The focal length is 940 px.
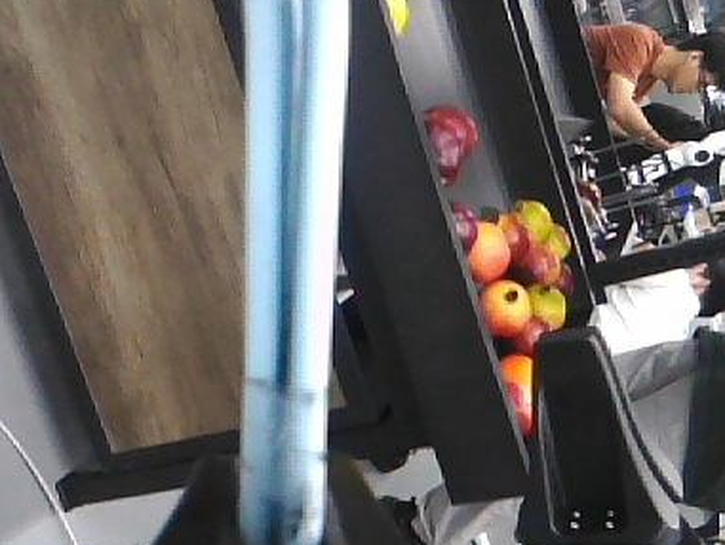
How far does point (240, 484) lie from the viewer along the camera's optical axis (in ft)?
0.34

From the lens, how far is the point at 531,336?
1.30 metres

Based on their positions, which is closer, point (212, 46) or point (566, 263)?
point (212, 46)

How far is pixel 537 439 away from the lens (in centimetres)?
36.7

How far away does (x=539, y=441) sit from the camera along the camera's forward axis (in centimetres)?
36.3

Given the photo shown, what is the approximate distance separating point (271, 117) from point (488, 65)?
1535 mm

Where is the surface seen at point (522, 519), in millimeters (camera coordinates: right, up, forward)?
(62, -96, 373)

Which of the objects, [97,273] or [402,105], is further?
[97,273]

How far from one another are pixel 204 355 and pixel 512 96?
0.69 m

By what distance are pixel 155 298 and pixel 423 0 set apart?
598 mm

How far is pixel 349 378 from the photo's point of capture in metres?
1.21

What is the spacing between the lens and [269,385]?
9.4cm

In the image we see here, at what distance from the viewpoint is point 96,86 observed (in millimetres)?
1213

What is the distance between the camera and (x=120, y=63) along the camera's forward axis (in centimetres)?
119.1

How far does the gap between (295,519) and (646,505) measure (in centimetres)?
27.8

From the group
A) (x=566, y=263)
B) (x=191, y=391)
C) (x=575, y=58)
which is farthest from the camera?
(x=575, y=58)

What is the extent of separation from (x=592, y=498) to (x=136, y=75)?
971 mm

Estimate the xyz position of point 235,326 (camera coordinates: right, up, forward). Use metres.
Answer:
(-0.165, -0.070, 1.202)

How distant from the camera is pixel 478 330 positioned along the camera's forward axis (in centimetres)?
106.6

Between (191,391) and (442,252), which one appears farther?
(191,391)

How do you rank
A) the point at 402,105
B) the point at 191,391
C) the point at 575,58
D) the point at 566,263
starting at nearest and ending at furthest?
the point at 402,105 < the point at 191,391 < the point at 566,263 < the point at 575,58

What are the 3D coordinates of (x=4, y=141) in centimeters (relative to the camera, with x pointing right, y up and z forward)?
(-50.6, 18.5, 129.5)

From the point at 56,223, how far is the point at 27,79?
0.661ft
